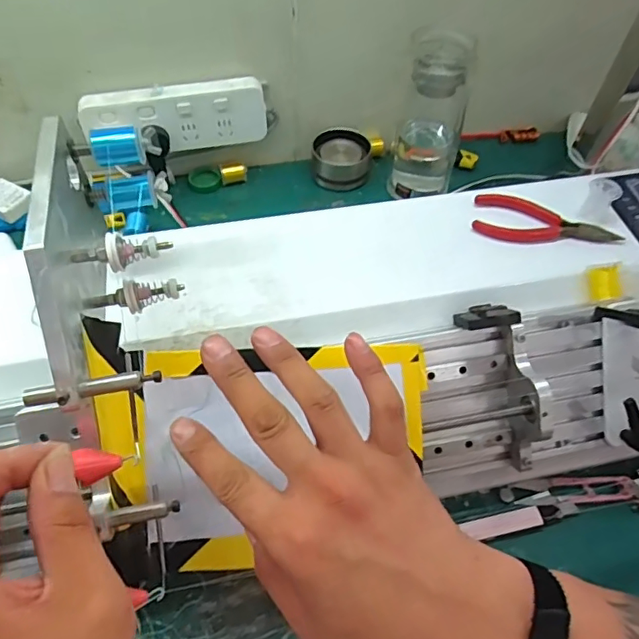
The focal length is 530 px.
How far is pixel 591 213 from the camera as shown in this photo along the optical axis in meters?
0.47

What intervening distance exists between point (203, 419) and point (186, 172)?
420 millimetres

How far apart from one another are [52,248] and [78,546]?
0.15 meters

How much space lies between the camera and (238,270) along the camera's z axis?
1.416 feet

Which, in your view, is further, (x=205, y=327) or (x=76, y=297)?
(x=205, y=327)

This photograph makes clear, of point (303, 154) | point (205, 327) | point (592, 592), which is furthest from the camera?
point (303, 154)

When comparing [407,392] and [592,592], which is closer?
[592,592]

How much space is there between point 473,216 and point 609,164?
0.29m

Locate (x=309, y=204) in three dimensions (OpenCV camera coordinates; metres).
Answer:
(-0.013, -0.148, 0.684)

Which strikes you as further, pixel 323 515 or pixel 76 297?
pixel 76 297

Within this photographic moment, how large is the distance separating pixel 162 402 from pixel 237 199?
0.39 meters

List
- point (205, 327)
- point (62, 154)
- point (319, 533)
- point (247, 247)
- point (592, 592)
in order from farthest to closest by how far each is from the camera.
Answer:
point (247, 247), point (205, 327), point (62, 154), point (592, 592), point (319, 533)

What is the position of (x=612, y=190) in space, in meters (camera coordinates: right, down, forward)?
(0.252, -0.110, 0.456)

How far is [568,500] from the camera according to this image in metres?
0.45

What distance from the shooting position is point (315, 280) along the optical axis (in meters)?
0.43

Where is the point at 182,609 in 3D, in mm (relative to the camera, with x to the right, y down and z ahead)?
(-104, 222, 406)

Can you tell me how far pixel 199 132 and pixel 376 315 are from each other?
36.5 cm

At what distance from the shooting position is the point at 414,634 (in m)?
0.26

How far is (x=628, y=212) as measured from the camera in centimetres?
47.9

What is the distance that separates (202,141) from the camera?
0.65m

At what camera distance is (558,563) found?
42.8cm

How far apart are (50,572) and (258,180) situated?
1.837ft

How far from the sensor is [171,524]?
352 mm
